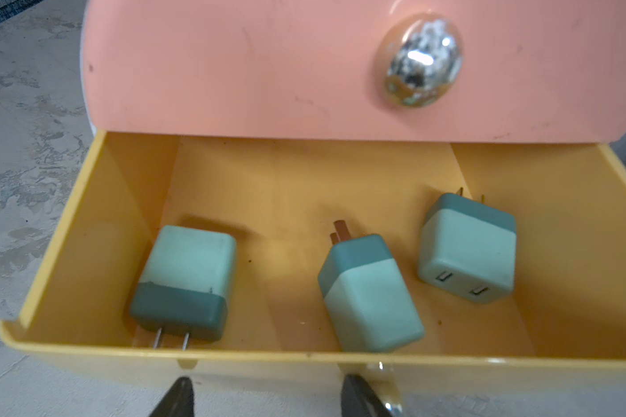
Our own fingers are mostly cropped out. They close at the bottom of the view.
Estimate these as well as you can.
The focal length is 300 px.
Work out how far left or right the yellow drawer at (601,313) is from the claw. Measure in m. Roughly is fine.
right 0.14 m

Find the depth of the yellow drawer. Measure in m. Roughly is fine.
approx. 0.12 m

